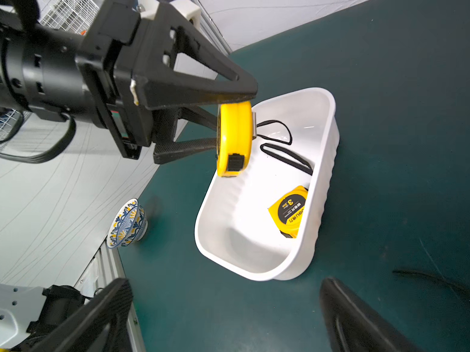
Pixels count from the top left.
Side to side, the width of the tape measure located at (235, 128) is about 2.5 cm.
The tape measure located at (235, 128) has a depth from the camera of 14.0 cm.
